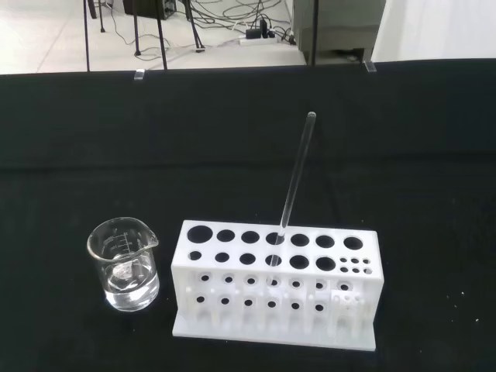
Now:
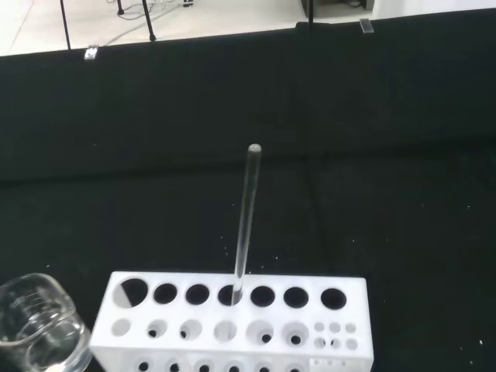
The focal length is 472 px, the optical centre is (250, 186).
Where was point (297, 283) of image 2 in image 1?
[325, 232]
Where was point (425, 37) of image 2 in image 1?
[418, 77]
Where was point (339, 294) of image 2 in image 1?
[357, 241]
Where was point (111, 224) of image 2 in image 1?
[166, 201]
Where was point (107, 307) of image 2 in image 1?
[183, 242]
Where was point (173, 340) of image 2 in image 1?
[235, 264]
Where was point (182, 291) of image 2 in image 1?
[238, 234]
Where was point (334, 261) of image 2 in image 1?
hidden
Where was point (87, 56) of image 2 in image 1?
[136, 77]
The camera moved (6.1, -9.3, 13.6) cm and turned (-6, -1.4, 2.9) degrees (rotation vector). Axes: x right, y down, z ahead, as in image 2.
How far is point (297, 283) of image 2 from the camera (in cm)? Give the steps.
Match in image 1: (325, 232)
Lens distortion: small
Without the rotation = (325, 232) rotated by (6, 1.4, -2.9) degrees = (338, 178)
Shift in y = 178 − 283 = -105 px
Pixels from centre = 178 − 186 = -8 px
Depth = (focal length × move down − pixels from centre × move ahead) ÷ shift = (472 × (-9.3) − (-8) × 13.6) ÷ (-105) = (-4389.6 − (-108.8)) ÷ (-105) = -4280.8 ÷ (-105) = 40.8 cm
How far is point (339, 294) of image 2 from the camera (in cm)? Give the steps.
Match in image 1: (357, 241)
Lens distortion: small
Without the rotation = (357, 241) rotated by (6, 1.4, -2.9) degrees = (370, 186)
Shift in y = 186 − 294 = -108 px
Pixels from centre = 186 − 186 = 0 px
Depth = (focal length × move down − pixels from centre × move ahead) ÷ shift = (472 × (-9.3) − 0 × 13.6) ÷ (-108) = (-4389.6 − 0) ÷ (-108) = -4389.6 ÷ (-108) = 40.6 cm
